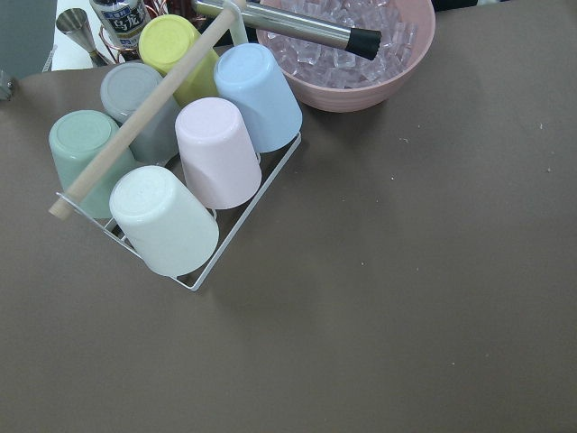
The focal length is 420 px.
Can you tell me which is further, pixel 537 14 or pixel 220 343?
pixel 537 14

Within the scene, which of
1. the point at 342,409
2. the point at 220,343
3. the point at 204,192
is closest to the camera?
the point at 204,192

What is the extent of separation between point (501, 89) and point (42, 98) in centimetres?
61.0

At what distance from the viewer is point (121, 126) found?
1.250ft

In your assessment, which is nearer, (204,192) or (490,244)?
(204,192)

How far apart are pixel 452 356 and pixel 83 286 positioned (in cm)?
40.6

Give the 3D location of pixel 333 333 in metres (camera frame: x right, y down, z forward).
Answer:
(0.046, 0.120, 0.439)

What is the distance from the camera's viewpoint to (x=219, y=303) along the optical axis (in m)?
0.459

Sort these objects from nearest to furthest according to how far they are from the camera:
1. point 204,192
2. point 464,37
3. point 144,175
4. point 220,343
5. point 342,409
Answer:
1. point 144,175
2. point 204,192
3. point 342,409
4. point 220,343
5. point 464,37

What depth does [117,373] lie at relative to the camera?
43.9 cm

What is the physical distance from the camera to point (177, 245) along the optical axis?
353mm

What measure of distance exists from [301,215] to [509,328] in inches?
9.81

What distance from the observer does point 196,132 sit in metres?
0.347

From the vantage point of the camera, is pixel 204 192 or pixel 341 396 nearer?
pixel 204 192

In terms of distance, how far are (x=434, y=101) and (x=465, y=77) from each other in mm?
57

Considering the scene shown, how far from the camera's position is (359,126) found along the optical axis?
0.526 meters

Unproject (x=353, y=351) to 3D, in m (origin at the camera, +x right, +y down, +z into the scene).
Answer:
(0.067, 0.136, 0.432)

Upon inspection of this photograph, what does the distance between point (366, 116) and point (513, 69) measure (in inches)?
7.99

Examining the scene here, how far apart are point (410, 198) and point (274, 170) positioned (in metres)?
0.163

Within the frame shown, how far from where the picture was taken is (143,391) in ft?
1.416

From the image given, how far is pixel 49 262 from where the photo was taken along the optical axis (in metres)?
0.489

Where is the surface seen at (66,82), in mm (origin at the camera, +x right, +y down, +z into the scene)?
(-310, -190, 582)

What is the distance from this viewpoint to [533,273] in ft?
1.468
